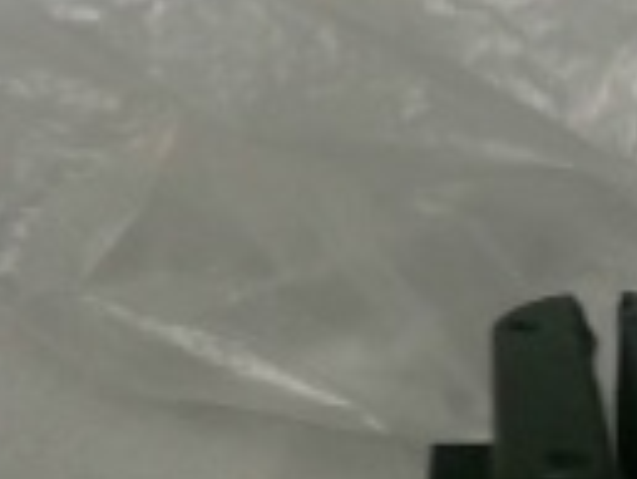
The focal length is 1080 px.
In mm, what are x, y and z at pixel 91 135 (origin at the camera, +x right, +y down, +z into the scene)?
(-26, -12, 137)

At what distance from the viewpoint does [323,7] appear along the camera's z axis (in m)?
0.14

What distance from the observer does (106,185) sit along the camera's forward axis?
0.14 meters

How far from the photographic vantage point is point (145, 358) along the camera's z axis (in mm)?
127

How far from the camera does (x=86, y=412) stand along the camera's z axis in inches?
5.01

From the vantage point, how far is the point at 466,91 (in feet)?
0.42

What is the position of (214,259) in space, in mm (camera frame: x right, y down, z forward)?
(-11, 2, 125)

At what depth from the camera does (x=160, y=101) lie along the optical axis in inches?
5.38

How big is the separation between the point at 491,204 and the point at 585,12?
3.6 cm

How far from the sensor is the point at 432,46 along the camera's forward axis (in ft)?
0.43

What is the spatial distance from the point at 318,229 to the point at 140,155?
0.082 feet

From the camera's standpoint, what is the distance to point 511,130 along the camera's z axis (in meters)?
0.12

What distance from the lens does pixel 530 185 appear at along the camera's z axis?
107 mm

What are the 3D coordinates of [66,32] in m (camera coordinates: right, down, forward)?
(-0.030, -0.025, 0.142)
